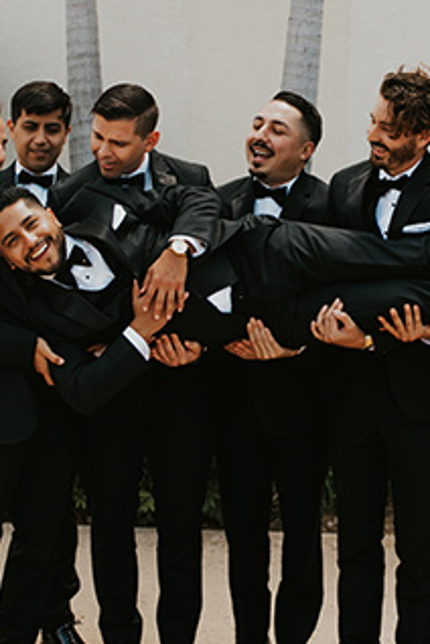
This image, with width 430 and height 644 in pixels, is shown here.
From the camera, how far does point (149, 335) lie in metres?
4.50

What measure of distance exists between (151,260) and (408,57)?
4.34 meters

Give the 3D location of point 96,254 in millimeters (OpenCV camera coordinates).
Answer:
(-377, -217, 4608)

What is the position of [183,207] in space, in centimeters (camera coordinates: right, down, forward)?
(-10, -38, 473)

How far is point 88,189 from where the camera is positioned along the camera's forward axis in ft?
15.7

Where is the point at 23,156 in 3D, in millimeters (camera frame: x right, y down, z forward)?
(-702, -605, 5279)

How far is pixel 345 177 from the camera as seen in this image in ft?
15.9

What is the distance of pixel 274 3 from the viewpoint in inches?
338

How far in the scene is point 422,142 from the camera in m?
4.61

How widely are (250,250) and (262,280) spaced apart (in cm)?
11

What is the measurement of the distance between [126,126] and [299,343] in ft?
3.00

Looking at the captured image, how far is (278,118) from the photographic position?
4818 millimetres

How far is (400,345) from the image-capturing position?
4562mm

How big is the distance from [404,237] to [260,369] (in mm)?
669

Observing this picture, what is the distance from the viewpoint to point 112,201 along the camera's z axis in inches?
186

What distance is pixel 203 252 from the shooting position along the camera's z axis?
455 cm

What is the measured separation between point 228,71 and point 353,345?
451cm
